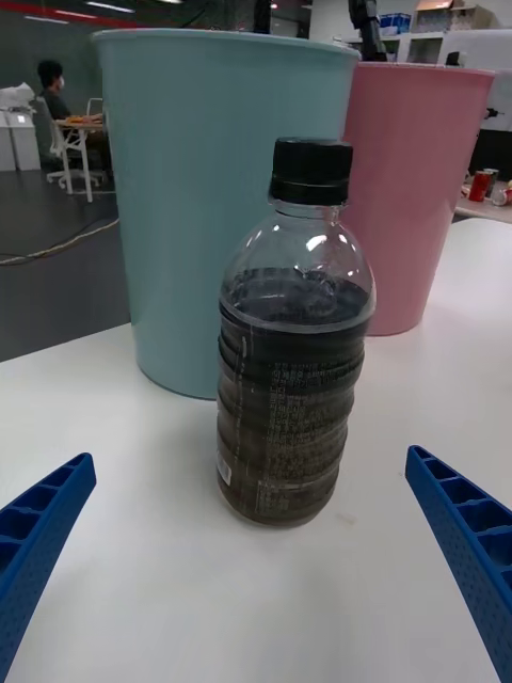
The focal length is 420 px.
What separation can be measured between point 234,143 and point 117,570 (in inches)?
8.63

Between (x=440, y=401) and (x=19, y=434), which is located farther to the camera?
(x=440, y=401)

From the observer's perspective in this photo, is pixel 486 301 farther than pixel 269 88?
Yes

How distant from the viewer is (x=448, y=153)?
1.074 feet

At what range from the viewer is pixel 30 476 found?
24.2 centimetres

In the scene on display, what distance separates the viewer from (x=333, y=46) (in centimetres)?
21.4

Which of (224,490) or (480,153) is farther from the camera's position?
(480,153)

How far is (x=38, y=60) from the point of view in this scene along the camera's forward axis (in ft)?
17.74

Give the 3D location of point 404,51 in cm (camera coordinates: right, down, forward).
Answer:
(223.2, -432.4, 614.9)

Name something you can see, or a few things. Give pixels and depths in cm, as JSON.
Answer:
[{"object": "bottle", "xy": [291, 351], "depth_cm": 16.5}]

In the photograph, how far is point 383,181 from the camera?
13.10 inches

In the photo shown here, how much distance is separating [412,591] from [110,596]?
5.37 inches

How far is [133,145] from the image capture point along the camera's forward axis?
0.770 ft

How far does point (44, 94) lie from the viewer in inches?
152.78

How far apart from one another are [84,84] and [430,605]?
7.14 meters

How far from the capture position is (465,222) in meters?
0.83

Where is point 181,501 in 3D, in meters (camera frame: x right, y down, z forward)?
(-0.040, 0.088, 0.233)

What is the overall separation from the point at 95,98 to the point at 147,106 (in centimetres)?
687.7
